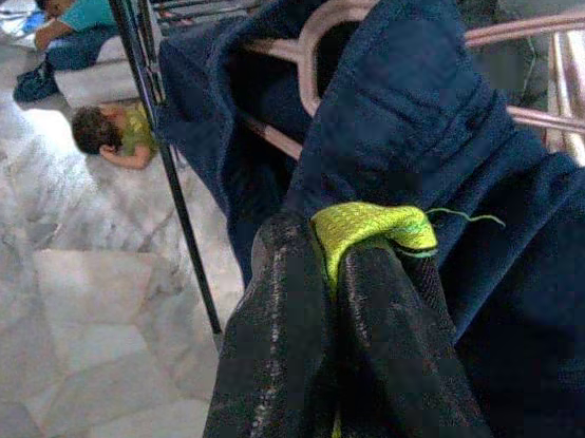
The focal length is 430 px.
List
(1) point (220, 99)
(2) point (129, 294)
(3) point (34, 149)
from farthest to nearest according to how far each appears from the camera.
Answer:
(3) point (34, 149), (2) point (129, 294), (1) point (220, 99)

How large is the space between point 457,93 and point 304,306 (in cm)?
9.8

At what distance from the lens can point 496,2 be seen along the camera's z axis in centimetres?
79.7

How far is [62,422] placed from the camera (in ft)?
2.549

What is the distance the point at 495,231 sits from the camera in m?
0.131

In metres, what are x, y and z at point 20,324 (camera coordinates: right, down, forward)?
(-0.560, 0.218, 0.885)

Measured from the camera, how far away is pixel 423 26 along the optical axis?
0.126 meters

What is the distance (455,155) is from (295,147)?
0.245ft

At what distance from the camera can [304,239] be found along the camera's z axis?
0.075 m

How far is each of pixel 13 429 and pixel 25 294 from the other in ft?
0.894

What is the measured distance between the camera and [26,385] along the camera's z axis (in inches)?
32.07

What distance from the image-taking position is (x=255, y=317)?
2.46 inches

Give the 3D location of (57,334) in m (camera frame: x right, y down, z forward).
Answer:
(-0.478, 0.234, 0.876)

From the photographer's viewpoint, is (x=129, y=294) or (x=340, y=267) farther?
(x=129, y=294)

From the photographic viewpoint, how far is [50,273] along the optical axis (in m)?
0.960

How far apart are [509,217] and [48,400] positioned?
0.911m

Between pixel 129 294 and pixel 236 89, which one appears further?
pixel 129 294

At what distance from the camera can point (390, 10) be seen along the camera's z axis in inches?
4.98

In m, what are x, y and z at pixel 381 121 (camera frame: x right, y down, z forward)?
(0.028, -0.030, 0.133)

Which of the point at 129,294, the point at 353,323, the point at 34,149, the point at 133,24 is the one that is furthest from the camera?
the point at 34,149

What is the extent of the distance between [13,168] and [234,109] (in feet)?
4.069
